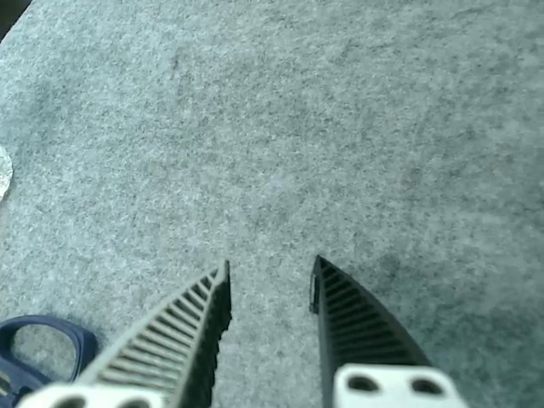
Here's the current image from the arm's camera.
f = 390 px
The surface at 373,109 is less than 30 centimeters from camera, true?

yep

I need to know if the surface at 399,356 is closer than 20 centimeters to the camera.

yep

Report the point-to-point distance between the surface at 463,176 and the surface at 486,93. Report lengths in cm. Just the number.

3.9

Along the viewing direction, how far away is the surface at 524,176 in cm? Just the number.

15.4

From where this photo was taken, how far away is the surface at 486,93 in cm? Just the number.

16.9

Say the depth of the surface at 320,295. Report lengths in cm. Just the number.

10.3

